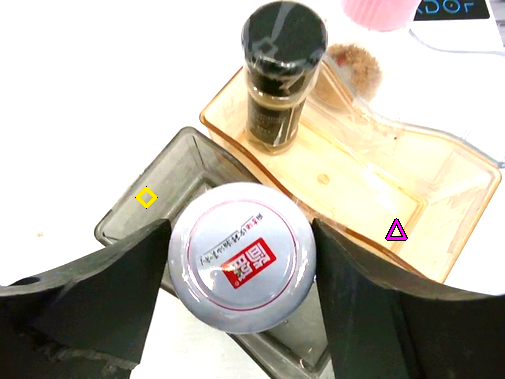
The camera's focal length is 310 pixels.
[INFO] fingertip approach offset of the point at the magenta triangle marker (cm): 4
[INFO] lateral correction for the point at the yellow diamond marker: left
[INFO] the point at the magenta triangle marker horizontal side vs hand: right
